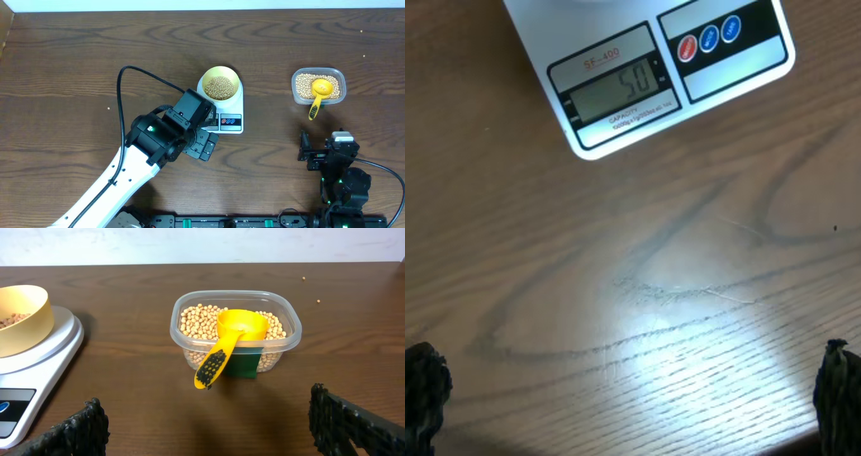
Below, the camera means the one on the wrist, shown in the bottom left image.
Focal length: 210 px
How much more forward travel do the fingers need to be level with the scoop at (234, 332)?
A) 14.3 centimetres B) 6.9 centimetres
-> A)
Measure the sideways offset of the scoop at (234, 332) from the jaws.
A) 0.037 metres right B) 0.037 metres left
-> A)
